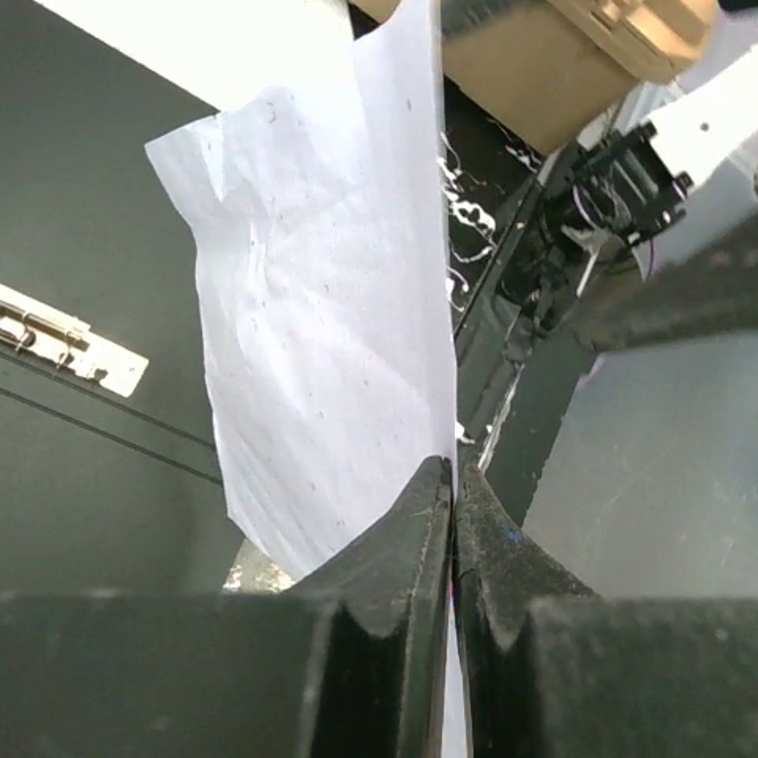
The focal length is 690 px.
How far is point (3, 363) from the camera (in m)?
0.406
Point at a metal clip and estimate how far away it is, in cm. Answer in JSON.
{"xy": [38, 330], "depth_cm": 41.8}
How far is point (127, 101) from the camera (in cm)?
48.3
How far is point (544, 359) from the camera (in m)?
0.599
